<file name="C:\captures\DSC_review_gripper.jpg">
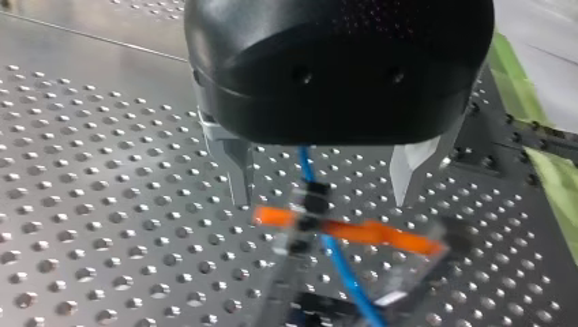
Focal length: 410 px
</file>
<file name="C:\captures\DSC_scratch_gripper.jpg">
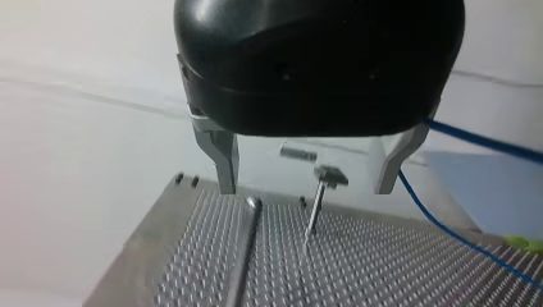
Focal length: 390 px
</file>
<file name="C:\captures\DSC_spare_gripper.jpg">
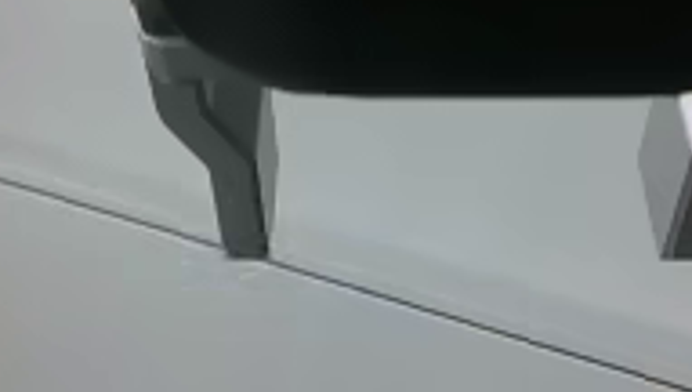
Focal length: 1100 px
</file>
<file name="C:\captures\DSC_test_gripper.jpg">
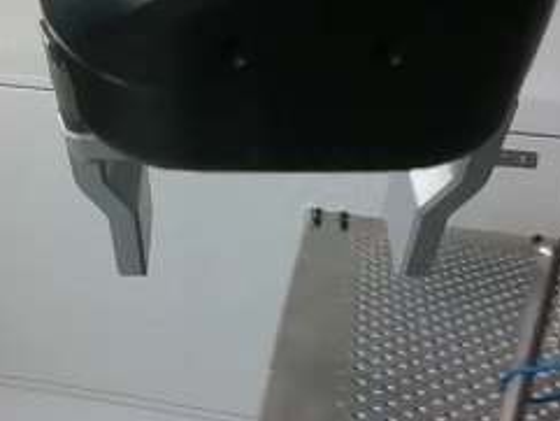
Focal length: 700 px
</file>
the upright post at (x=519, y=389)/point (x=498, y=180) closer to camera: the upright post at (x=519, y=389)
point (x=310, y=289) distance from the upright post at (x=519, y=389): 0.295 meters
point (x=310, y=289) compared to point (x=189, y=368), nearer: point (x=310, y=289)
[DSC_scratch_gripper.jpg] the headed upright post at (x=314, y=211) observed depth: 0.622 meters
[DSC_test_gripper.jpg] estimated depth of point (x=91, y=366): 1.502 meters
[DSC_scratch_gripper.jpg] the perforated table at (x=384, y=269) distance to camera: 0.563 meters
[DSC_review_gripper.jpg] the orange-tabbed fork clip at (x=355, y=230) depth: 0.074 meters
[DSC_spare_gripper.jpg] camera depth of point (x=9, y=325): 1.314 meters
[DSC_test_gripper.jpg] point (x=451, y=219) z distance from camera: 1.302 meters
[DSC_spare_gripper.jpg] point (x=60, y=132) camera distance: 1.580 meters
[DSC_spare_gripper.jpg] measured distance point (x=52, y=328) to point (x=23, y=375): 0.068 meters
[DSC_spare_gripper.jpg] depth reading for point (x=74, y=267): 1.288 meters
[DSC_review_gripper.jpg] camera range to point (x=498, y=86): 0.477 meters
